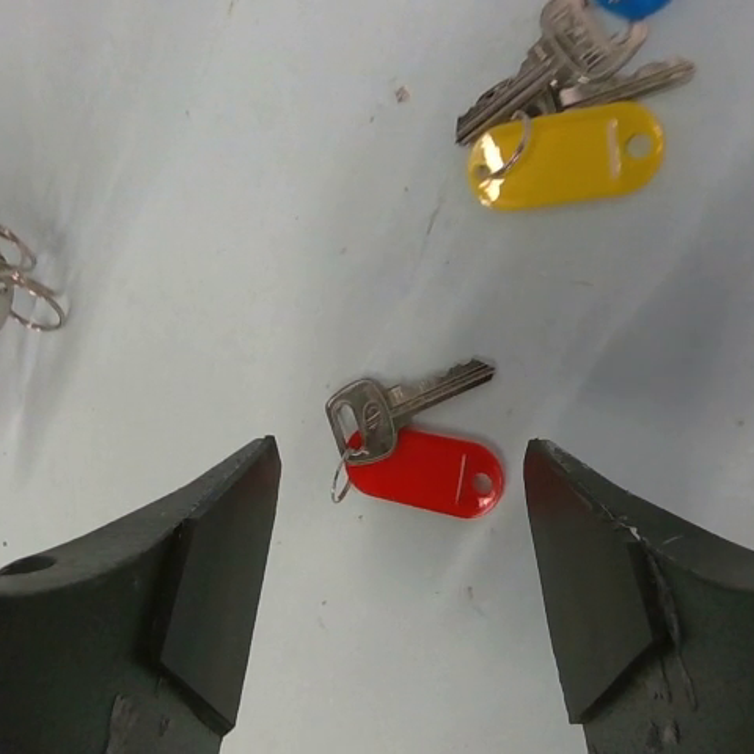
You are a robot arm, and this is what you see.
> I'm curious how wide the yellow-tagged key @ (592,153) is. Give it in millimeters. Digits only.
21
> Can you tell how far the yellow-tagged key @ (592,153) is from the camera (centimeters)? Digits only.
15
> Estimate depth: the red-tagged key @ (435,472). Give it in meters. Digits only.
0.18
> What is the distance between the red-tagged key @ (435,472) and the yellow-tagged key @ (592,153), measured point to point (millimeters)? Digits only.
94
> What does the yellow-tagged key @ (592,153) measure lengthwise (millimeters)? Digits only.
48
